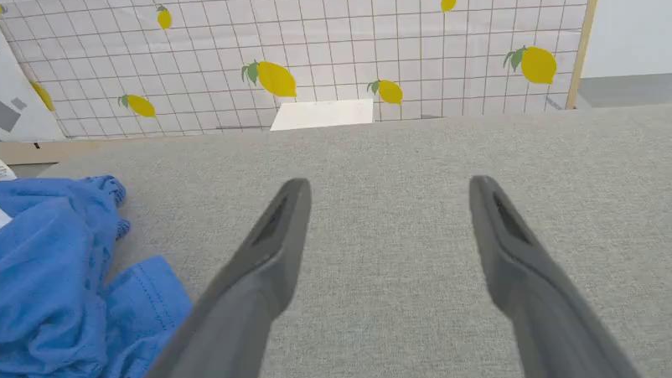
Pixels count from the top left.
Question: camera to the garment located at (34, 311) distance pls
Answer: It's roughly 213 mm from the lens.

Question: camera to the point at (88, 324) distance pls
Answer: It's roughly 217 mm from the lens.

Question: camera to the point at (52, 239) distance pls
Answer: It's roughly 235 mm from the lens.

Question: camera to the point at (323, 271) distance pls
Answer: It's roughly 278 mm from the lens.

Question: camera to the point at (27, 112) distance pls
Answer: It's roughly 1038 mm from the lens.

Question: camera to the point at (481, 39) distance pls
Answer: It's roughly 822 mm from the lens.

